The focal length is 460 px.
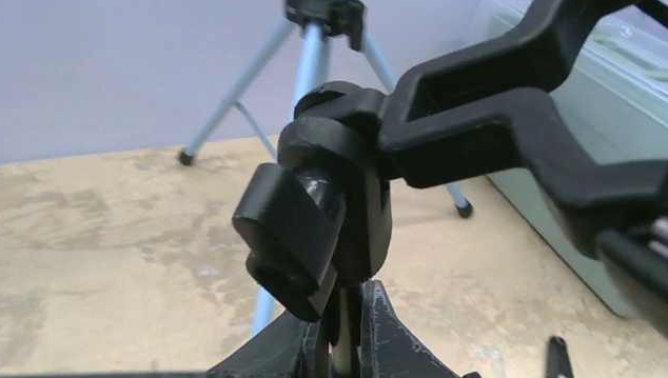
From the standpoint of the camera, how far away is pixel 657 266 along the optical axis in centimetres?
6.0

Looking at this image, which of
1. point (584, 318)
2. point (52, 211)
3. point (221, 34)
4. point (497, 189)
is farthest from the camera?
point (497, 189)

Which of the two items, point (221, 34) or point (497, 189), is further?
point (497, 189)

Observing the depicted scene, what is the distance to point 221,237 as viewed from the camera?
1.662 feet

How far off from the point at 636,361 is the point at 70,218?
0.605m

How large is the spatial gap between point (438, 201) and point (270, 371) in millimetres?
539

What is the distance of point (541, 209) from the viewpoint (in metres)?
0.532

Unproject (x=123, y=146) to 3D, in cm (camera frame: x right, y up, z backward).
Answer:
(-27.2, 5.4, -61.9)

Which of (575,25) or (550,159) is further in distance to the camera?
(575,25)

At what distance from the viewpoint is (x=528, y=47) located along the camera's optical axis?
0.099 meters

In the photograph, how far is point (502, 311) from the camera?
45.3 cm

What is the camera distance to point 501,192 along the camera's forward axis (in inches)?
24.38

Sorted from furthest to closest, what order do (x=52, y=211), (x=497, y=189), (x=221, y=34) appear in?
(x=497, y=189)
(x=221, y=34)
(x=52, y=211)

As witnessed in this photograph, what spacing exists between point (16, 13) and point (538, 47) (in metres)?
0.564

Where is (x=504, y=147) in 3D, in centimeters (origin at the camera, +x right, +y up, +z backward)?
(3.3, 0.8, -8.6)

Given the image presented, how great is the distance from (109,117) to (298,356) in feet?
1.929

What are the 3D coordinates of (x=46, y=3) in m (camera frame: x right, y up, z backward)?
(-0.296, 0.191, -0.503)

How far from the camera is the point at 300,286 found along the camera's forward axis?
85 millimetres

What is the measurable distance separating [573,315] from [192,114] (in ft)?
1.732

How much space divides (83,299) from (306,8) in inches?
12.76

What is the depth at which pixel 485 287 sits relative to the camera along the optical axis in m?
0.478

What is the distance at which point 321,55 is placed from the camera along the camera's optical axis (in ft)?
1.105

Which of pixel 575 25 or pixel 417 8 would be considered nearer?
pixel 575 25
